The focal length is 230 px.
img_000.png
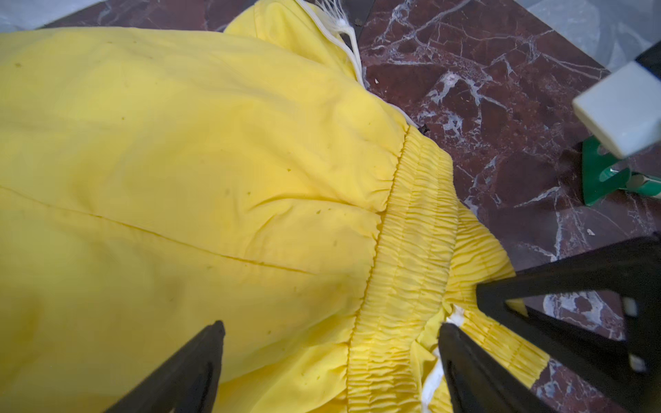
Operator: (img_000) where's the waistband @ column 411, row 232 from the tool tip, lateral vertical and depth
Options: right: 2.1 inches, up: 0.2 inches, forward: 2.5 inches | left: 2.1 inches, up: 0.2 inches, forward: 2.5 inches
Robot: right: 2.1 inches, up: 0.2 inches, forward: 2.5 inches
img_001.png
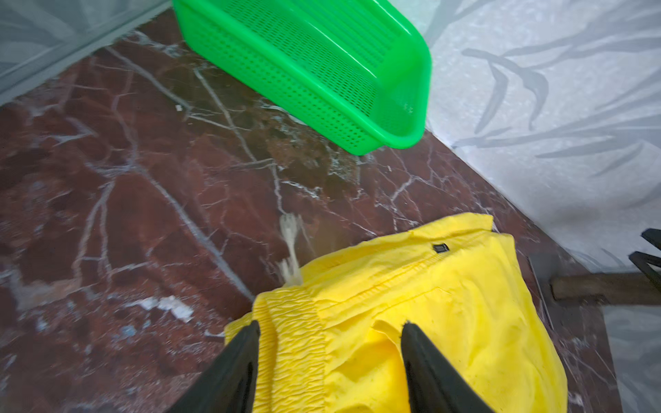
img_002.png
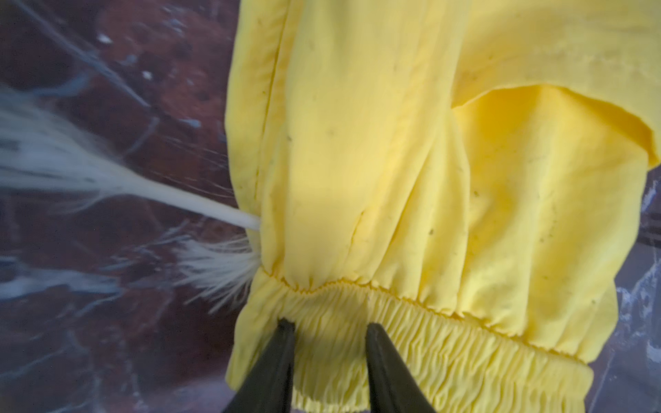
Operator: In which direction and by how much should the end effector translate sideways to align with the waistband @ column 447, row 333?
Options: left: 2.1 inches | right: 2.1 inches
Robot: right: 2.1 inches
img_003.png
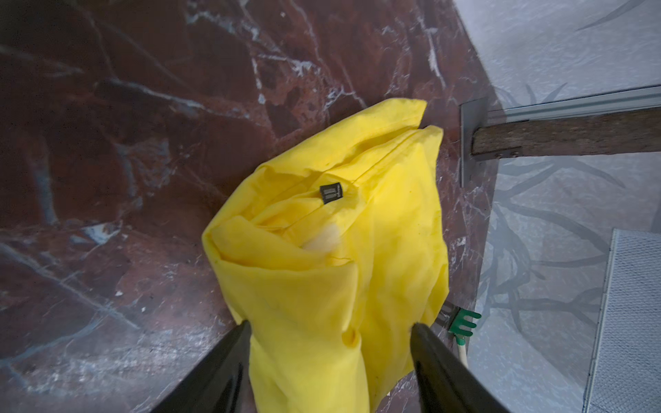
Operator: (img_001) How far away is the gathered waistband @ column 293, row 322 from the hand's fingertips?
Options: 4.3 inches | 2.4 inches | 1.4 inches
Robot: 4.3 inches
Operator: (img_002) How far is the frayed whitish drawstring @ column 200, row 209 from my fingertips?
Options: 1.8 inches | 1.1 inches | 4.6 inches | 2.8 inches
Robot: 2.8 inches
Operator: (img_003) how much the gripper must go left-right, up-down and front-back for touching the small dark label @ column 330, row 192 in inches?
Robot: right: 0.1 inches, up: 0.2 inches, forward: 4.8 inches
